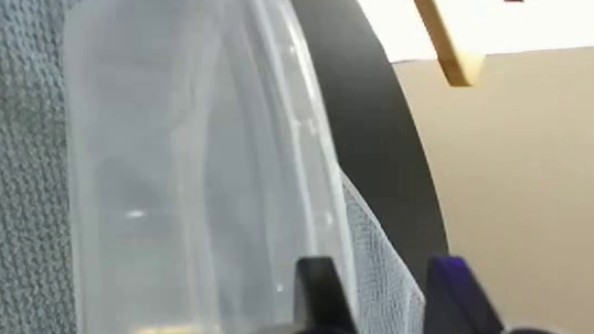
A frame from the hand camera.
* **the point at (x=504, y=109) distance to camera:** 125.7 centimeters
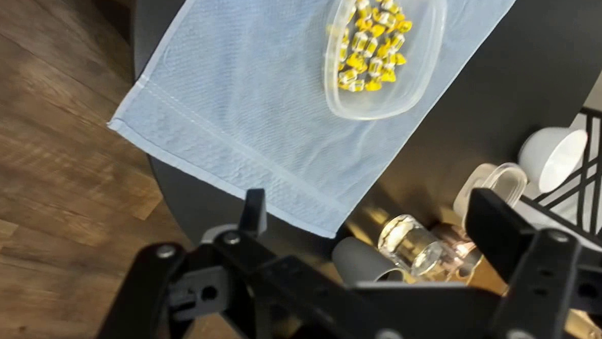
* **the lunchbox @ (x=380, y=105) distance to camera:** 50.4 centimeters
